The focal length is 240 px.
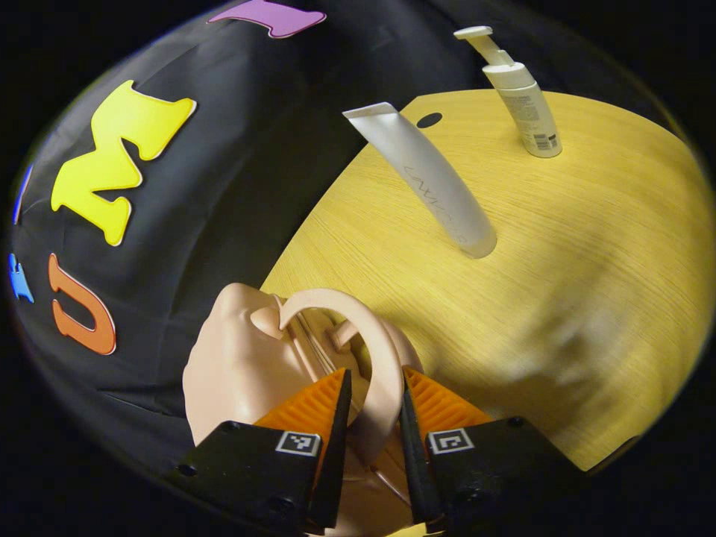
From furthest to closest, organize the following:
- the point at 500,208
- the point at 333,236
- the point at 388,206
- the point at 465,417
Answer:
1. the point at 333,236
2. the point at 388,206
3. the point at 500,208
4. the point at 465,417

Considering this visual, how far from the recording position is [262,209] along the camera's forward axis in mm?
418

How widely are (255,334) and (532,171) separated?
12.57 inches

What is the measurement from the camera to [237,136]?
0.316 meters

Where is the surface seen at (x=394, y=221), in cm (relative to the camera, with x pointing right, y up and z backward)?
(4.8, 7.1, -30.9)

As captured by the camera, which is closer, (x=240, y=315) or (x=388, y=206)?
(x=240, y=315)

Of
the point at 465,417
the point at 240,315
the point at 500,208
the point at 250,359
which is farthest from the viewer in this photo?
the point at 500,208

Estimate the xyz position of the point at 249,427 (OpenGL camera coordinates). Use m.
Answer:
(-0.043, -0.068, -0.063)

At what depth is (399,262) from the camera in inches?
10.82

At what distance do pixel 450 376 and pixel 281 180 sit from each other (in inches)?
17.15

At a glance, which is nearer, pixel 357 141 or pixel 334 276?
pixel 334 276

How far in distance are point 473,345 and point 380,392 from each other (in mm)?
114

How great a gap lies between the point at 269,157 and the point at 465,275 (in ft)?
1.279

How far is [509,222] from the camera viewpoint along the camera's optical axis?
195mm

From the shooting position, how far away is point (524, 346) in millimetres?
140

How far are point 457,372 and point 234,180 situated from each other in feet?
1.504

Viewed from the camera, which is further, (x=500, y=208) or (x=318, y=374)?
(x=500, y=208)

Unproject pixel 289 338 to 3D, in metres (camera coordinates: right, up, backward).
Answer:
(-0.049, -0.056, -0.156)

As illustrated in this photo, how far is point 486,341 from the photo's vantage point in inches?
6.48

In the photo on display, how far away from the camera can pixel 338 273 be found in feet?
1.128

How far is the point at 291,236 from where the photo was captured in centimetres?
47.9

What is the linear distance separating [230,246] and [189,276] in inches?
4.76

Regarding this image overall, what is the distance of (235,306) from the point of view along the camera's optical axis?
0.163m
